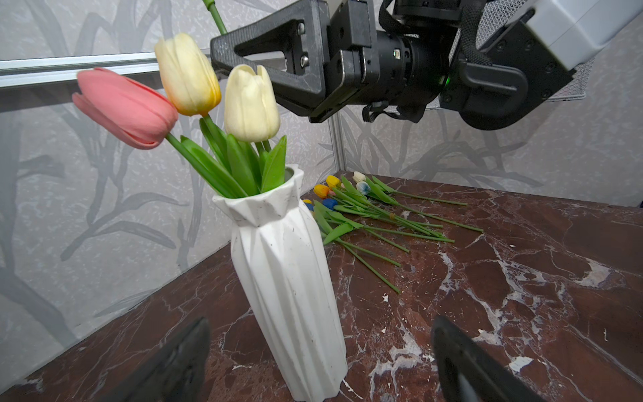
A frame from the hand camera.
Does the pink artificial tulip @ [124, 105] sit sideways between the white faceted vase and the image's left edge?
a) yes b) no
a)
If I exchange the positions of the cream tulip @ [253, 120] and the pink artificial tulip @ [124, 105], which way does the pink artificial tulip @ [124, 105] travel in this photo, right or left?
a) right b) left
a)
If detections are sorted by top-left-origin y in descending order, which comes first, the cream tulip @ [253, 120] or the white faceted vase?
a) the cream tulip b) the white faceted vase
b)
